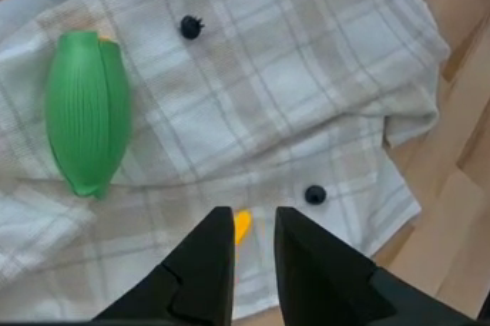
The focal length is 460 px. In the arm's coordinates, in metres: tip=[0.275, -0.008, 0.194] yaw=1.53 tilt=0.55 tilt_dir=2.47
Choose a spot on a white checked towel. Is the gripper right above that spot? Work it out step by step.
White checked towel: pixel (275, 101)
Where the gripper would land: (131, 206)
Offset right in the picture ≈ 0.099 m
Offset up in the picture ≈ 0.073 m
Picture right, in the arm's axes = (cos(yaw), sin(yaw)) = (cos(1.53), sin(1.53)) = (0.041, 0.999)
Picture up, in the arm's axes = (-sin(yaw), cos(yaw)) = (-0.999, 0.041)
Move = offset right · picture right + offset up · picture up = 0.099 · (0.041, 0.999) + 0.073 · (-0.999, 0.041) = (-0.069, 0.102) m
New position = tip + move = (0.275, -0.008) + (-0.069, 0.102) = (0.206, 0.094) m
Distance to move = √((-0.069)² + 0.102²) = 0.123 m
Lined up (within 0.02 m)? 0.123 ≥ 0.02, so no
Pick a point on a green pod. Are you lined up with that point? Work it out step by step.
Green pod: pixel (89, 90)
Where the gripper would land: (131, 206)
Offset right in the picture ≈ -0.032 m
Offset up in the picture ≈ 0.063 m
Picture right, in the arm's axes = (cos(yaw), sin(yaw)) = (cos(1.53), sin(1.53)) = (0.041, 0.999)
Picture up, in the arm's axes = (-sin(yaw), cos(yaw)) = (-0.999, 0.041)
Move = offset right · picture right + offset up · picture up = -0.032 · (0.041, 0.999) + 0.063 · (-0.999, 0.041) = (-0.064, -0.029) m
New position = tip + move = (0.275, -0.008) + (-0.064, -0.029) = (0.211, -0.037) m
Distance to move = √((-0.064)² + (-0.029)²) = 0.070 m
Lined up (within 0.02 m)? 0.070 ≥ 0.02, so no
